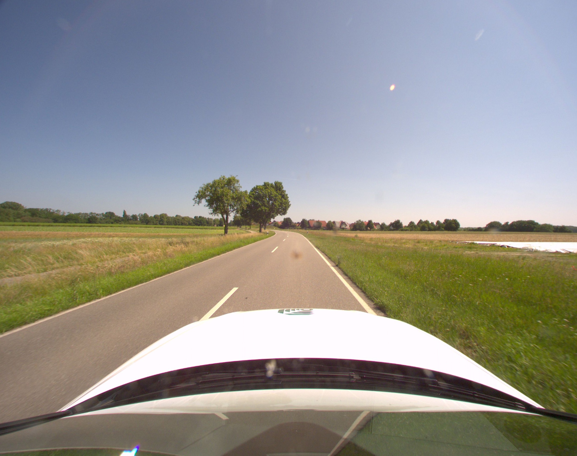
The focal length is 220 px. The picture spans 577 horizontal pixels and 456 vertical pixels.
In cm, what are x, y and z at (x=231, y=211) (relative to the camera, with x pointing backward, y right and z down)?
(-2792, -795, -198)

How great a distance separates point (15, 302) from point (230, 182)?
22.4 meters

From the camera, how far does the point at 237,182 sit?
26891 millimetres

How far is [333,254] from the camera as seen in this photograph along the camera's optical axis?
10.6 m

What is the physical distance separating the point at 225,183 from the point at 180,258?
59.3 feet

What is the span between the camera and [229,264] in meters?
9.34

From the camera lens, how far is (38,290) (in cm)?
531

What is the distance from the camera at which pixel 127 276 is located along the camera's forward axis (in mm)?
6350

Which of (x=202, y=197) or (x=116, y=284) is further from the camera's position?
(x=202, y=197)

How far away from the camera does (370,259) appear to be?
9496 millimetres

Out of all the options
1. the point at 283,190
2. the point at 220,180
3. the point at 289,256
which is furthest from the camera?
the point at 283,190

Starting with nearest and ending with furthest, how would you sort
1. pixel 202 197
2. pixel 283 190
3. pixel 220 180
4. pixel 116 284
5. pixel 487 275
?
pixel 116 284
pixel 487 275
pixel 202 197
pixel 220 180
pixel 283 190

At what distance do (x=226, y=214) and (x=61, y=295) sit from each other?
2319 cm

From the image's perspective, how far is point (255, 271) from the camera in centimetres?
757

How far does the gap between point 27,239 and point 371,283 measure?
1877 inches

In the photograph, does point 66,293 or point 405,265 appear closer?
point 66,293

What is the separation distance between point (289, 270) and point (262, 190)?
42.1 meters

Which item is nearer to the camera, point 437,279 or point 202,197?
point 437,279

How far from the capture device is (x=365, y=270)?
6916 mm

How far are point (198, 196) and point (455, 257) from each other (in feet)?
78.7

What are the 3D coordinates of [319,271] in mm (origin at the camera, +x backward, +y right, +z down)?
(-7362, 925, 1521)

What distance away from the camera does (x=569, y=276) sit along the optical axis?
21.2 ft

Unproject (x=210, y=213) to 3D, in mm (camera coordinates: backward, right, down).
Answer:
(-24025, -9192, -1403)
